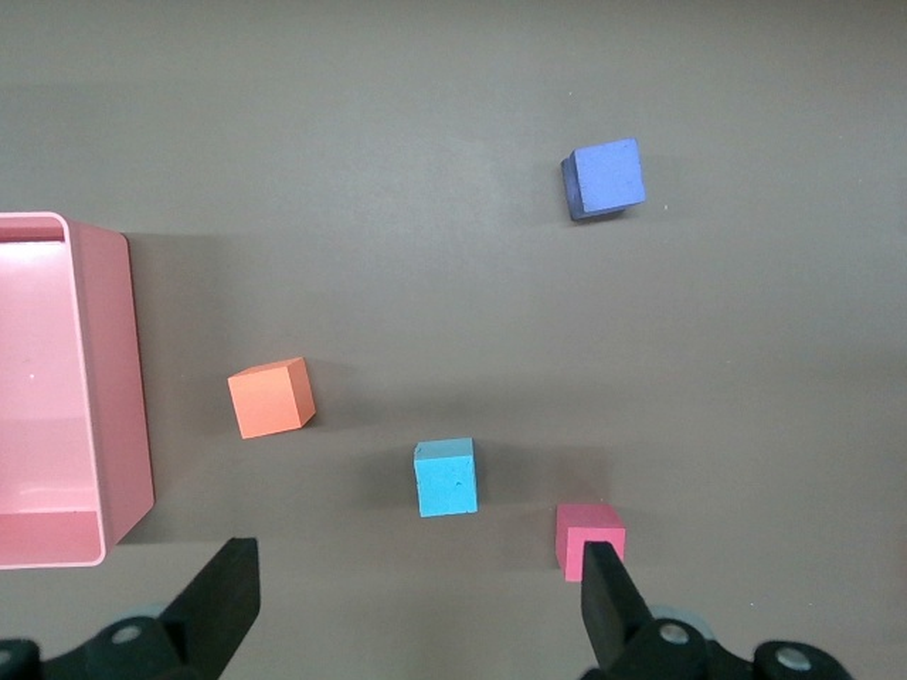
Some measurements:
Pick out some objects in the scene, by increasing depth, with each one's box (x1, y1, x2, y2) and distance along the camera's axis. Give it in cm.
light blue cube: [561, 139, 646, 221]; 50.7 cm
orange cube: [228, 357, 316, 439]; 52.9 cm
light blue cube: [414, 438, 478, 517]; 53.7 cm
pink cube: [556, 504, 626, 582]; 55.8 cm
pink plastic bin: [0, 212, 153, 568]; 59.5 cm

